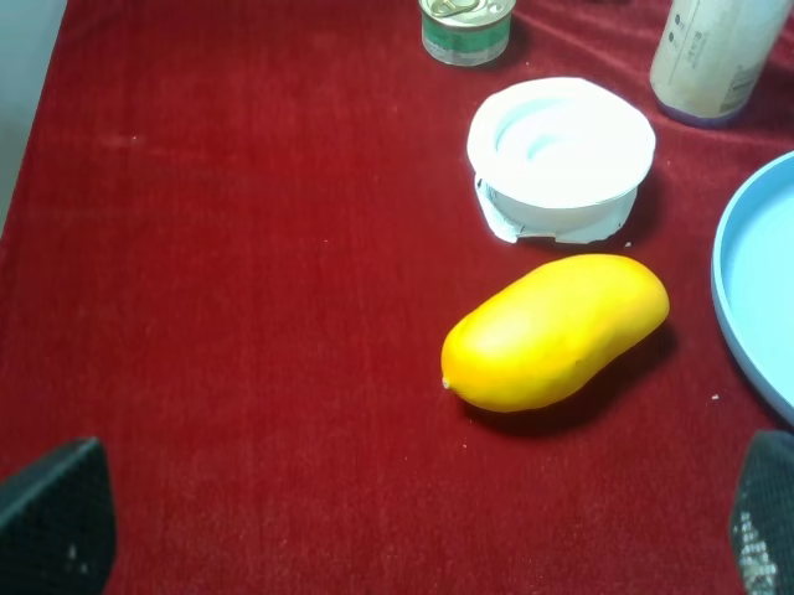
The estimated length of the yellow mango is 4 inches.
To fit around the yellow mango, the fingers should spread 2 inches.
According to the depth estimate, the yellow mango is 13 inches from the camera.
